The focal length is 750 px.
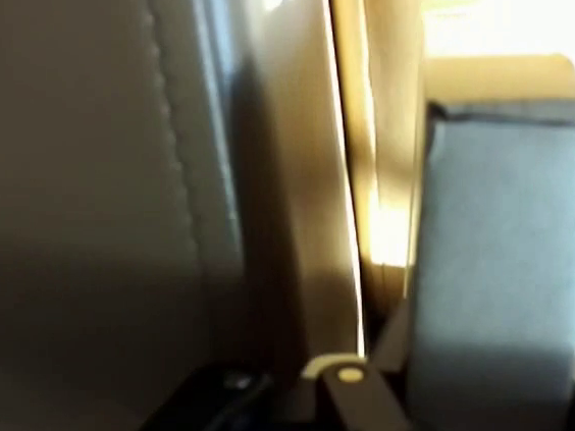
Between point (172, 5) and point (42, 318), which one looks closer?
point (172, 5)

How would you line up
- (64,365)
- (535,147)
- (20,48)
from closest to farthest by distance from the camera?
(535,147) < (20,48) < (64,365)

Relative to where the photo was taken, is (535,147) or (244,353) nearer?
(535,147)

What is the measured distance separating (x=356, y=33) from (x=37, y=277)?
0.246m

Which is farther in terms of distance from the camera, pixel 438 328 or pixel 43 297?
pixel 43 297

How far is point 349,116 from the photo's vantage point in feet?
1.230

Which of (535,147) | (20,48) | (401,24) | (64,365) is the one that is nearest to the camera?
(535,147)

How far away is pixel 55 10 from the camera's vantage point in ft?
0.401

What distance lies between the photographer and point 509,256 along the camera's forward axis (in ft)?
0.366

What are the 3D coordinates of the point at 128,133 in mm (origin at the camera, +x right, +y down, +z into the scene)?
(-27, -14, 129)

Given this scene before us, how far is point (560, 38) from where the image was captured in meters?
0.332

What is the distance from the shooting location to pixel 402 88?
1.174ft

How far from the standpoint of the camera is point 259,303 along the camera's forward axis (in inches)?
5.59

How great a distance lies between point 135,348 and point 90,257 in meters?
0.020

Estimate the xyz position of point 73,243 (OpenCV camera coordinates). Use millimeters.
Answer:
(-39, 5, 139)

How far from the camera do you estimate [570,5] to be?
1.069 ft

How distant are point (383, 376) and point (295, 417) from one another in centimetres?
2.1

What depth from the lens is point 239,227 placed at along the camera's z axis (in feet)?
0.442

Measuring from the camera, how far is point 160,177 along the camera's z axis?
0.433 feet

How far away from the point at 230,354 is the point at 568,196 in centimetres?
7.0

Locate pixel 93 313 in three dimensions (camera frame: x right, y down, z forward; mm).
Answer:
(-37, 19, 145)

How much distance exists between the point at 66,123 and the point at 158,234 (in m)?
0.024
